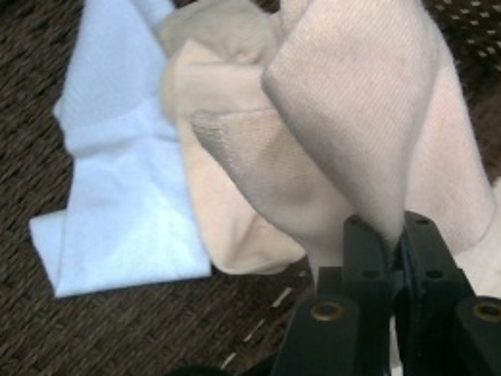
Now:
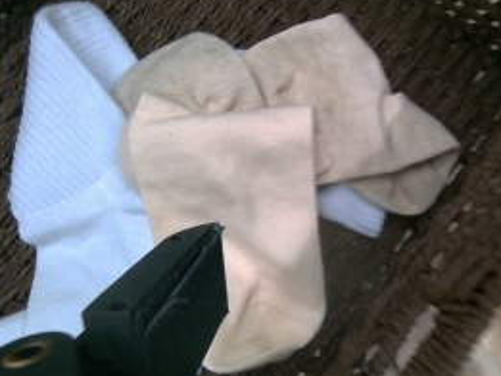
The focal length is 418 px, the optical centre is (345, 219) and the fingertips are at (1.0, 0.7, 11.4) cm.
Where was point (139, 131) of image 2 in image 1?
[183, 70]
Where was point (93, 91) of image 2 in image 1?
[140, 29]
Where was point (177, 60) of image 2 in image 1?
[215, 14]
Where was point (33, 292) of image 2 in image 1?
[72, 196]
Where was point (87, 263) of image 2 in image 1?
[118, 177]
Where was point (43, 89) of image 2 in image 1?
[99, 22]
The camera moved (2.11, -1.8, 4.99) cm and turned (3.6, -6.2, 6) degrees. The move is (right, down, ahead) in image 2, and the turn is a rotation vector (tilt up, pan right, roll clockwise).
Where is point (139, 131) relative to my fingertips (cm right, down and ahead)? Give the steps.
Same point in image 1: (183, 70)
Lens distortion: small
Without the rotation = (183, 70) rotated by (-3.6, 6.2, -6) degrees = (223, 118)
Shift in x = 223 - 139 = 84 px
Pixels from centre = 223 - 345 = -122 px
Depth = (focal length * move right - pixels from centre * move ahead) / shift = (418 * 2.11 - (-122) * 4.99) / 84 = (881.98 - (-608.78)) / 84 = 1490.76 / 84 = 17.7 cm
Right of the camera = (x - centre x) * depth / focal length = (139 - 345) * 17.7 / 418 = -8.7 cm
Down from the camera = (y - centre y) * depth / focal length = (131 - 219) * 17.7 / 418 = -3.7 cm
Offset = (right, down, depth) - fingertips = (-8.7, -3.7, 17.7) - (1.0, 0.7, 11.4) = (-9.7, -4.4, 6.3) cm
If I closed now, would that point be between the fingertips? no
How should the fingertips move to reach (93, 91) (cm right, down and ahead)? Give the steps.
Same point in image 1: (140, 29)
Lens distortion: small
Without the rotation = (140, 29) rotated by (-3.6, 6.2, -6) degrees = (182, 86)
Shift in x = 182 - 93 = 89 px
Pixels from centre = 182 - 345 = -163 px
Depth = (focal length * move right - pixels from centre * move ahead) / shift = (418 * 2.11 - (-163) * 4.99) / 89 = (881.98 - (-813.37)) / 89 = 1695.35 / 89 = 19.0 cm
Right of the camera ≈ -11.6 cm
Down from the camera ≈ -5.9 cm
Offset = (right, down, depth) - fingertips = (-11.6, -5.9, 19.0) - (1.0, 0.7, 11.4) = (-12.6, -6.6, 7.6) cm
If I closed now, would that point be between the fingertips? no
